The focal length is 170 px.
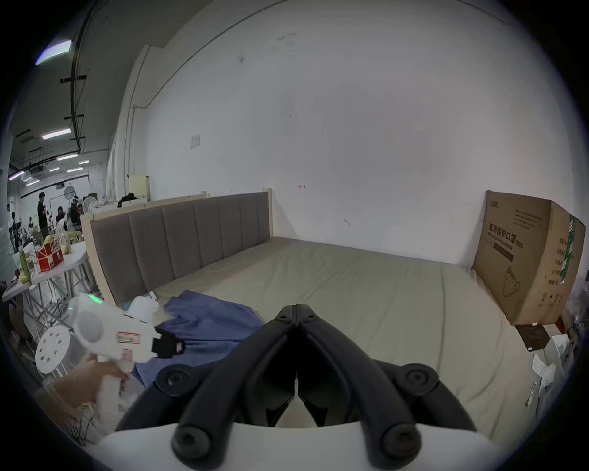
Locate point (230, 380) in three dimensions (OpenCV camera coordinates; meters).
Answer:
(-0.022, 0.051, 0.044)

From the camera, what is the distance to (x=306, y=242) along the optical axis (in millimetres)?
1220

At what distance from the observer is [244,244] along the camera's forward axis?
3.571 feet

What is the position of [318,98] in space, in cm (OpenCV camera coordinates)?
(16.5, -93.8, 94.2)

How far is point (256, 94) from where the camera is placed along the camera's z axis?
1147 mm

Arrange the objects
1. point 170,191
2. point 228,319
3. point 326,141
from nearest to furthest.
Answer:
point 228,319 < point 326,141 < point 170,191

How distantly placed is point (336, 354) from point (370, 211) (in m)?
1.061

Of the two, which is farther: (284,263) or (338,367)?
(284,263)

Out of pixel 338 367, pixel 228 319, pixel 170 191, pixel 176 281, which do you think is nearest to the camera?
pixel 338 367

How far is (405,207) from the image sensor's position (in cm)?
88.6

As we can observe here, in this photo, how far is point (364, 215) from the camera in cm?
102.5

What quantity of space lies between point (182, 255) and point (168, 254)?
0.239ft

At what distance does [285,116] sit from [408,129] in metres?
0.852

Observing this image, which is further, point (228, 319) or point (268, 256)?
point (268, 256)

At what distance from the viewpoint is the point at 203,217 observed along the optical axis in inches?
31.71

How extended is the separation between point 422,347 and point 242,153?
1.661 metres

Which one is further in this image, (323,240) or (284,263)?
(323,240)

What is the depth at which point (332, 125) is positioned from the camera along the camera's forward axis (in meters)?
0.963

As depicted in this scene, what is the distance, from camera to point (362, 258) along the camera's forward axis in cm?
93.8

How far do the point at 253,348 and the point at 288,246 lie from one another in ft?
3.521

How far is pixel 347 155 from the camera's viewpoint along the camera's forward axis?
0.977m

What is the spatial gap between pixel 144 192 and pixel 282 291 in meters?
3.774

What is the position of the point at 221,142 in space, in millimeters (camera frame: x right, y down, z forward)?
(-717, -921, 1455)
